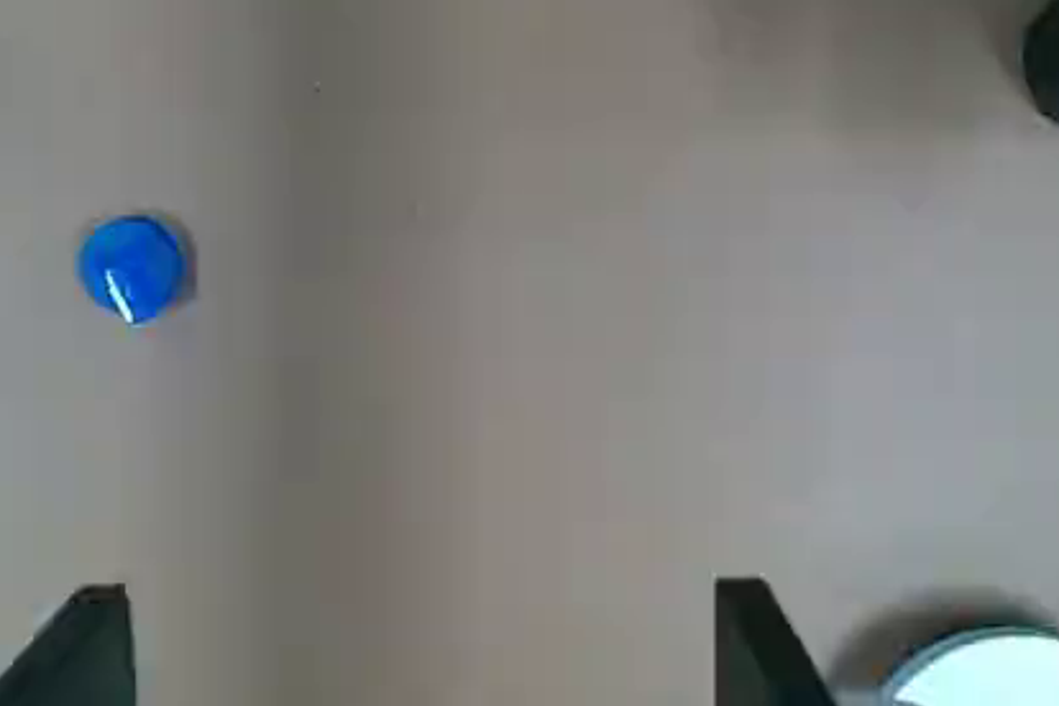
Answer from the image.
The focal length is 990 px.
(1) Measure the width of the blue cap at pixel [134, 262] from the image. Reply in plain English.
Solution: The breadth of the blue cap at pixel [134, 262] is about 2.6 inches.
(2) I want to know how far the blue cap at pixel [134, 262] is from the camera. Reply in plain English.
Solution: The z-distance from the camera to the blue cap at pixel [134, 262] is 23.7 inches.
